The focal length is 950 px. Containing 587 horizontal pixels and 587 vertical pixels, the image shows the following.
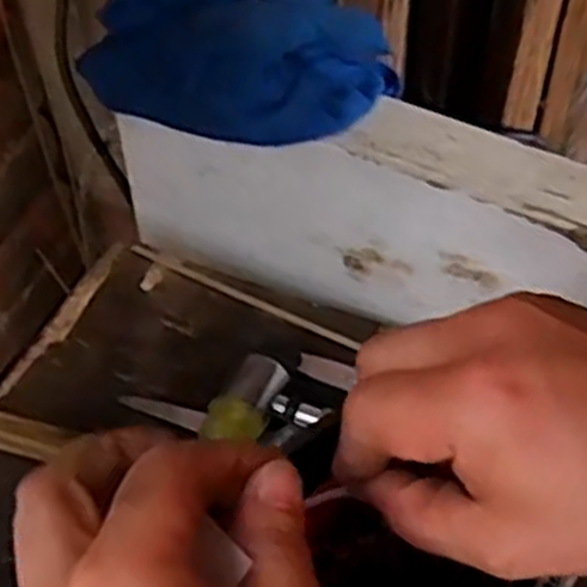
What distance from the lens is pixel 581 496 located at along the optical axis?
0.239 metres

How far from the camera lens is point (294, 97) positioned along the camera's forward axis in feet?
1.757

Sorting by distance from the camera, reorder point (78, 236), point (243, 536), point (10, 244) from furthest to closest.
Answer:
point (78, 236) > point (10, 244) > point (243, 536)

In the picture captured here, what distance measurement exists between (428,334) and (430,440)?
36 mm

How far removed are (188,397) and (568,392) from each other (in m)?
0.352

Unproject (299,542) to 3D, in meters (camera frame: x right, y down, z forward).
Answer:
(0.001, 0.064, 0.242)

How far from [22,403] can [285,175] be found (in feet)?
0.666

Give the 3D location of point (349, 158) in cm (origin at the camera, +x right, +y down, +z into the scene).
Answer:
(3.2, -7.6, 54.7)

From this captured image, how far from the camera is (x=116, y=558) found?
0.206 meters

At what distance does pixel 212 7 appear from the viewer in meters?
0.565

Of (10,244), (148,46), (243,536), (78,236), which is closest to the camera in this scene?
(243,536)

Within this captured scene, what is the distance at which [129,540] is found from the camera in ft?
0.694

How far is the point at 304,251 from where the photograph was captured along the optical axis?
62.0 centimetres

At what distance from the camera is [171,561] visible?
21.2cm

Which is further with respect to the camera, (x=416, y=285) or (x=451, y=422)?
(x=416, y=285)

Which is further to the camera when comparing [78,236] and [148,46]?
[78,236]

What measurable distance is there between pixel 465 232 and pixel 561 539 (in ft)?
1.028

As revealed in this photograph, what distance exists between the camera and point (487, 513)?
25.6 centimetres

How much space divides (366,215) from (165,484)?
1.187 feet

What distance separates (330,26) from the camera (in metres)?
0.580

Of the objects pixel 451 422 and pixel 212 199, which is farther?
pixel 212 199

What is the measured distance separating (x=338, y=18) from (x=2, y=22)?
253 millimetres

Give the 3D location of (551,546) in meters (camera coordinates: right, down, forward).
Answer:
(0.070, 0.069, 0.251)
